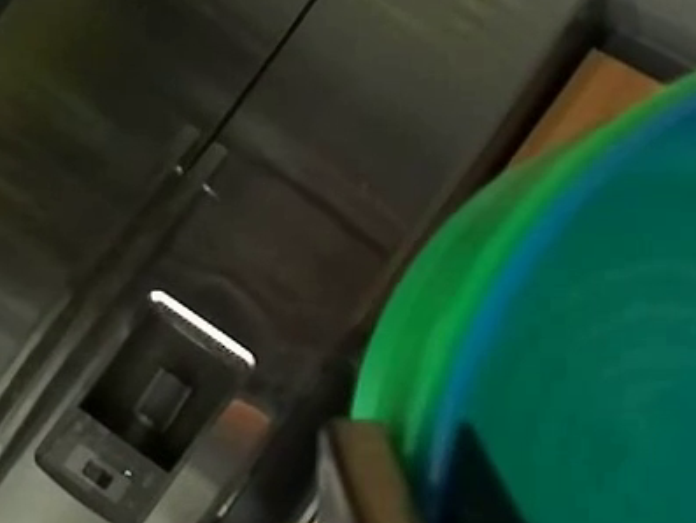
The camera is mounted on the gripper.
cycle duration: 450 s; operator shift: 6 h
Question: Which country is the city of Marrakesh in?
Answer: Morocco

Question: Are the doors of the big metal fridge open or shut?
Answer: The fridge doors look shut.

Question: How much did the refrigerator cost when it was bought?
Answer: I can't tell its price from the photo.

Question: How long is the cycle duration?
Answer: 450 s

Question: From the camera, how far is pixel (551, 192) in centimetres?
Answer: 16.6cm

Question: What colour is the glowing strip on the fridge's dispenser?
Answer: The glowing strip is white.

